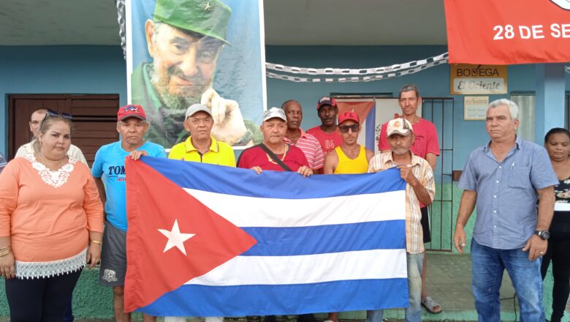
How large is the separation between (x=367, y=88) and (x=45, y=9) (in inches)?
182

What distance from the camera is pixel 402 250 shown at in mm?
3338

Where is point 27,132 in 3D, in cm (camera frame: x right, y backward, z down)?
(-418, -685, -46)

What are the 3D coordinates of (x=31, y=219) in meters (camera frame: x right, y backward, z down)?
(-1.65, -2.74, 0.38)

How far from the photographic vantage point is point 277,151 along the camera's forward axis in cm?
351

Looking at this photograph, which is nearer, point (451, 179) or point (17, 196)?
point (17, 196)

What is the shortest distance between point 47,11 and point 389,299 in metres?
5.28

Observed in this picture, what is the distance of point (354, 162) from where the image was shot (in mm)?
3652

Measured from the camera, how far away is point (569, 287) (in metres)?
3.69

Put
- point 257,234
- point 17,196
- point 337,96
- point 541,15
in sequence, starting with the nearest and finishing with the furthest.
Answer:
point 17,196 → point 257,234 → point 541,15 → point 337,96

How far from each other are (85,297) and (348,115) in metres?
3.23

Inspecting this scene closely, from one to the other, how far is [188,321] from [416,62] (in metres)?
3.70

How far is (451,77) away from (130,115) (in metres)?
4.63

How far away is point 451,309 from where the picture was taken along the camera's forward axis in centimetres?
427

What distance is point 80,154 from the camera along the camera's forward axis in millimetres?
3926

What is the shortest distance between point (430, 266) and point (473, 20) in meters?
3.41

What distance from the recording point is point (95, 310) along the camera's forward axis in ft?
14.2

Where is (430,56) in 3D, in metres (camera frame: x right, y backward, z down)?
(2.33, -6.79, -1.68)

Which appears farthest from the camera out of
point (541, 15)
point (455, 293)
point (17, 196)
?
point (455, 293)

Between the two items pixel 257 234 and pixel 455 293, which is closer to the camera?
pixel 257 234

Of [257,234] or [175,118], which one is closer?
[257,234]

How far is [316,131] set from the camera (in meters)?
4.54

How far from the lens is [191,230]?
3238 millimetres
